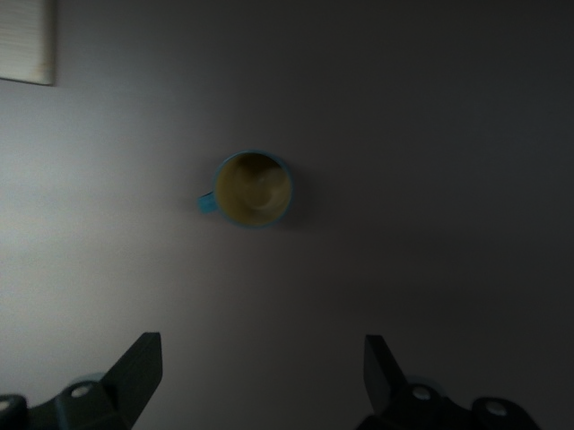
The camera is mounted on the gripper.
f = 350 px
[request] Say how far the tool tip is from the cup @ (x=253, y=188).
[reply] 305 millimetres.
